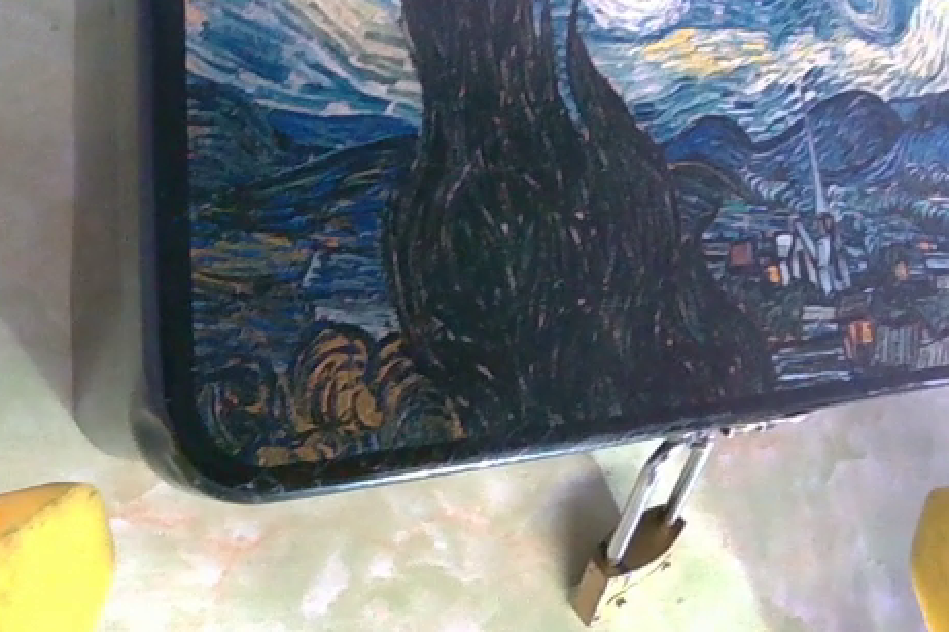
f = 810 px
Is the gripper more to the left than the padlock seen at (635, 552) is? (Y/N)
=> Y
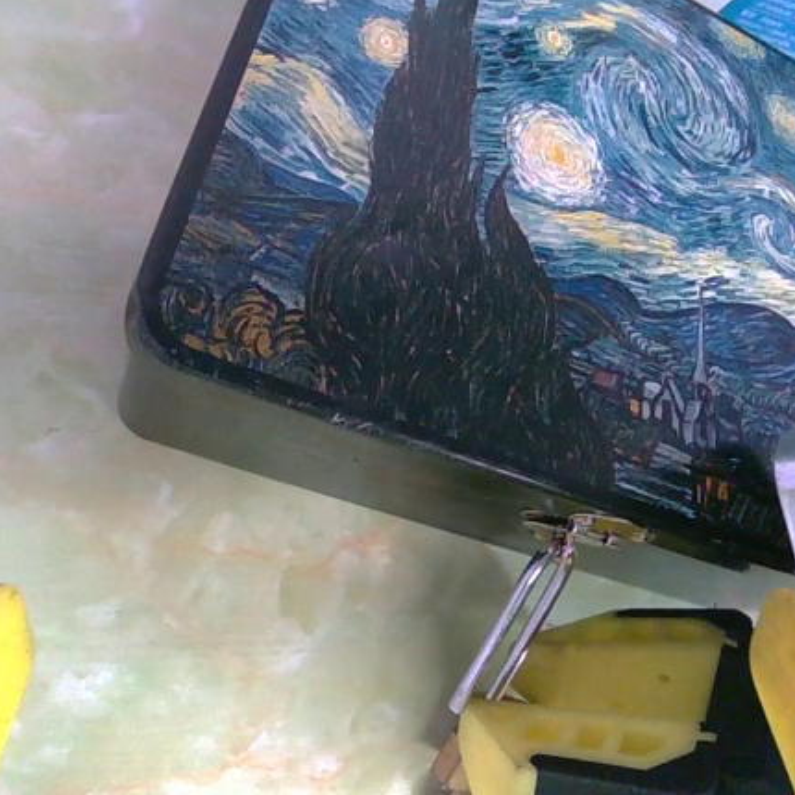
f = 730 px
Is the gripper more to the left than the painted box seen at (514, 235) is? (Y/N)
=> Y
